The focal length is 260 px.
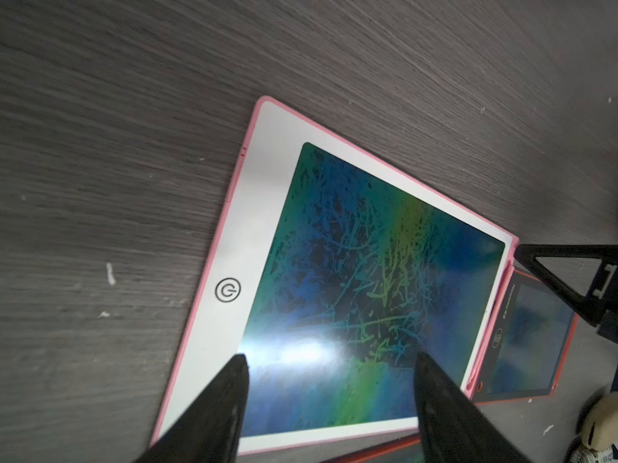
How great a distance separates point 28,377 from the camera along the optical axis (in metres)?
0.12

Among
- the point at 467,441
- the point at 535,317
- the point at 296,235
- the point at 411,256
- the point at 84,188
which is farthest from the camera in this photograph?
the point at 535,317

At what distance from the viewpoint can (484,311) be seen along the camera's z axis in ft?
0.83

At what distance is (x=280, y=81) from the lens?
137 millimetres

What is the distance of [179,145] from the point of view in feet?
0.40

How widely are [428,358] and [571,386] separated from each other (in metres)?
0.54

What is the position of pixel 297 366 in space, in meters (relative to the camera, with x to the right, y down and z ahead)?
(-0.007, 0.081, 0.168)

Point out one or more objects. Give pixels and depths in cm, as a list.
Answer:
- pink writing tablet (253, 225): 14.2 cm
- pink stylus (498, 298): 26.0 cm

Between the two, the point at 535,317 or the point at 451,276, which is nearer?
the point at 451,276

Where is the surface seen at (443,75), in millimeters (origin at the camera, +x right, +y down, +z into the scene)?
(100, -108, 184)

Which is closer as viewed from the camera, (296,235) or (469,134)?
(296,235)

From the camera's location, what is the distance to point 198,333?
13.9 cm

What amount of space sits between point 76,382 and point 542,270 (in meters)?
0.33

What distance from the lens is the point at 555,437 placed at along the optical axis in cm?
40.8

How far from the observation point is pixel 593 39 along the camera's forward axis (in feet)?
0.88

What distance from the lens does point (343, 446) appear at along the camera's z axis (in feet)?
0.67

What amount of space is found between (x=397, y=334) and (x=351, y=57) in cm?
18.7

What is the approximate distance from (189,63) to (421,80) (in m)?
0.15
